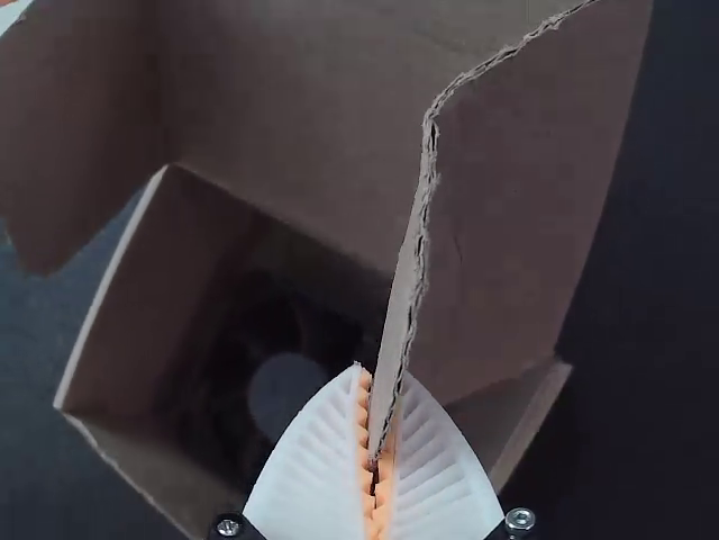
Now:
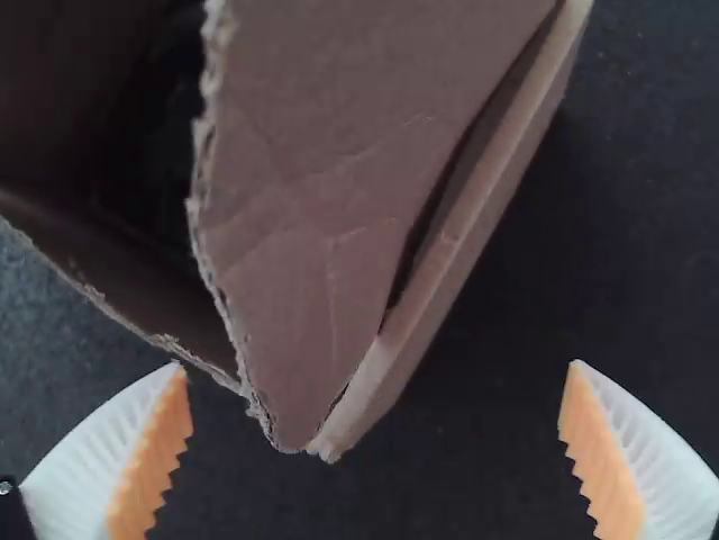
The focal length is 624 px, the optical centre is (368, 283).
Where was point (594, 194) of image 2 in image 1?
[583, 450]
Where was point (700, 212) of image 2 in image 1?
[673, 460]
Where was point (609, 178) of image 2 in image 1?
[598, 437]
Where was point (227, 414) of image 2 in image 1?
out of view
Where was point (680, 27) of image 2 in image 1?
[687, 285]
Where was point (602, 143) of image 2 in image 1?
[597, 407]
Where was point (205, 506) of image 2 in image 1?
out of view
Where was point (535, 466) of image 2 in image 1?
out of view
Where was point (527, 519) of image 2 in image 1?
out of view
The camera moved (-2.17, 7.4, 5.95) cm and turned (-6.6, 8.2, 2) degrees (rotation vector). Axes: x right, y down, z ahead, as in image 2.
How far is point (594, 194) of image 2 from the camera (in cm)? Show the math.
Same point in image 1: (583, 450)
Lens distortion: too large to triangulate
Depth ≈ 21.0 cm
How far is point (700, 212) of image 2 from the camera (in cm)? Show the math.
Same point in image 1: (673, 460)
Lens distortion: too large to triangulate
Depth ≈ 20.2 cm
